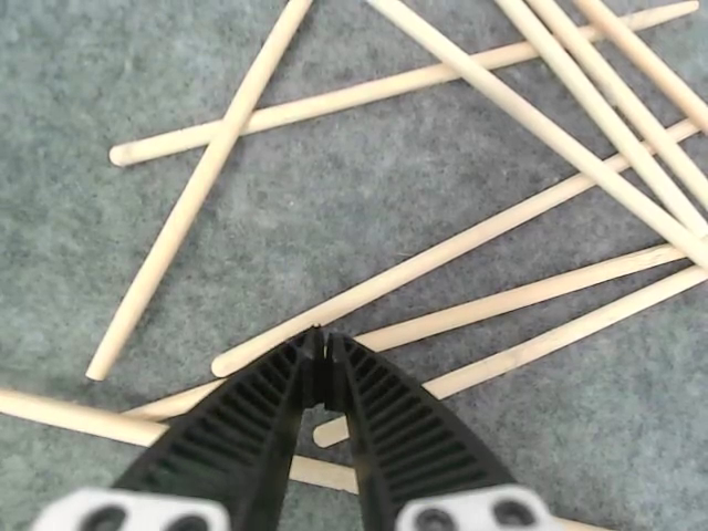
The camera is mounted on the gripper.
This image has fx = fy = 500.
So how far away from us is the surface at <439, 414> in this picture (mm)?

96 millimetres

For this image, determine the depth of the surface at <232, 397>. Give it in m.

0.101 metres

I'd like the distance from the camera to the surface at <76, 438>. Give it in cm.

13.2 centimetres

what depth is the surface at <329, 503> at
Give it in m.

0.137 metres

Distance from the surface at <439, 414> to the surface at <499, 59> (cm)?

11.6 centimetres

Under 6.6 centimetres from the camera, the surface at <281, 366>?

no

